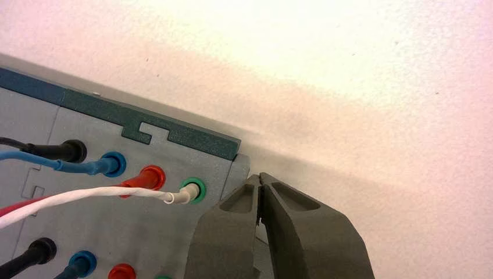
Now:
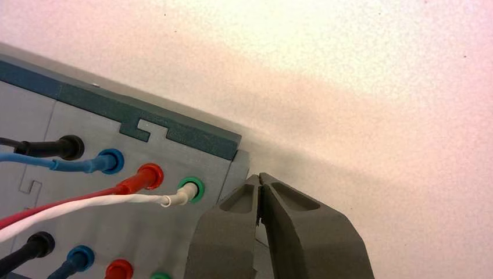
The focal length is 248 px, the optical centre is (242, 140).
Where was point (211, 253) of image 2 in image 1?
on the gripper
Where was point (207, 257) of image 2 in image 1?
on the gripper
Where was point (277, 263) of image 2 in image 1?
on the gripper
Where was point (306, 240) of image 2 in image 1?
on the gripper
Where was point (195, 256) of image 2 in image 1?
on the gripper
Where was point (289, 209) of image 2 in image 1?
on the gripper
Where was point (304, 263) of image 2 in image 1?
on the gripper
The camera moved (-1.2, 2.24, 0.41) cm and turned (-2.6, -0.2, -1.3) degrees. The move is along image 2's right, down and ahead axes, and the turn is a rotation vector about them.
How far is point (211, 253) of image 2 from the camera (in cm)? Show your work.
Same point in image 1: it moves with the camera, so can't triangulate
Depth ≈ 7.0 cm
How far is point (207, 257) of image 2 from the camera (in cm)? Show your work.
Same point in image 1: it moves with the camera, so can't triangulate
Depth ≈ 6.9 cm
